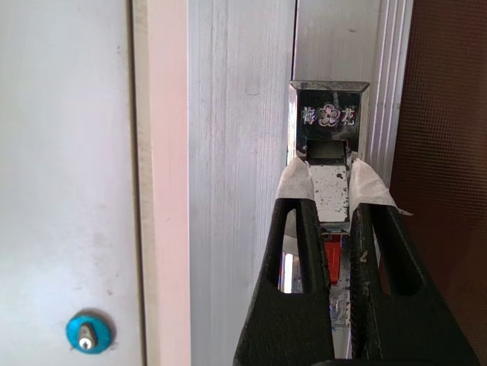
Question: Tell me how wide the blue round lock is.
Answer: About 3.2 centimeters.

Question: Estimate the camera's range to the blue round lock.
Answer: About 26.0 centimeters.

